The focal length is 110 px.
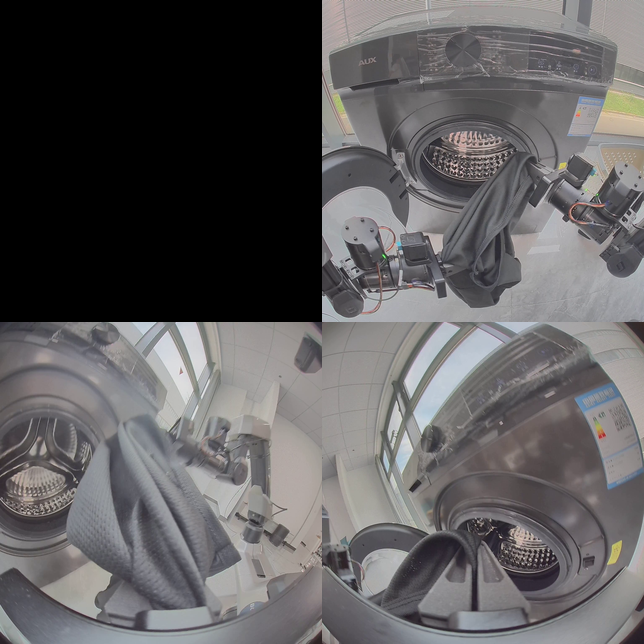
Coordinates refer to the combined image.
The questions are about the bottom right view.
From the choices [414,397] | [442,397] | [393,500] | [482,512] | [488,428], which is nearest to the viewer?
[488,428]

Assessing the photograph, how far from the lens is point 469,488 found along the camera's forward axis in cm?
20.6

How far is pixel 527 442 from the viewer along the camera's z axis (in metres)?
0.12

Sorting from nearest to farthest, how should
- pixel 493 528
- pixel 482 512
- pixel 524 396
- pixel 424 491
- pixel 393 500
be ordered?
pixel 524 396 → pixel 482 512 → pixel 424 491 → pixel 493 528 → pixel 393 500

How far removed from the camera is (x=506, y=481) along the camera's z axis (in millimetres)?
160

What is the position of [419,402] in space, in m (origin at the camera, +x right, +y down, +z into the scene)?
(-0.865, -1.139, 1.153)

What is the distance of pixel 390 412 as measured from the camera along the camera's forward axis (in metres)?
1.60

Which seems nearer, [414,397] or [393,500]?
[414,397]

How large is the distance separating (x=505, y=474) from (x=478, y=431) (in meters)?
0.07

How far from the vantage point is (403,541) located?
0.26 meters

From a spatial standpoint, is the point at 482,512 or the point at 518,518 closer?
the point at 518,518

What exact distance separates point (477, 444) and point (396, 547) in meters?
0.39

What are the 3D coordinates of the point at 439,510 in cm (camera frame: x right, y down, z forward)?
(-12.2, 7.8, 28.9)

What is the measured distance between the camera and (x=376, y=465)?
8.803 ft

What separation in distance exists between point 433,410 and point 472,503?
54.38 inches

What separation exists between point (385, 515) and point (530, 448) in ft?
13.41

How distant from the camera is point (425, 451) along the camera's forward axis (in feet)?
0.65

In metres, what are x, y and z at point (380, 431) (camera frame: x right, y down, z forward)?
(-2.676, -1.380, 1.967)

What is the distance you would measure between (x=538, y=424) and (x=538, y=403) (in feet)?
0.08

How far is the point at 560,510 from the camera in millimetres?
133

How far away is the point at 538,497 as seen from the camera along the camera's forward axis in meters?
0.14

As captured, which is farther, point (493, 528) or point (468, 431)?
point (493, 528)

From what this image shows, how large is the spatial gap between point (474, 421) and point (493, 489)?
0.358ft
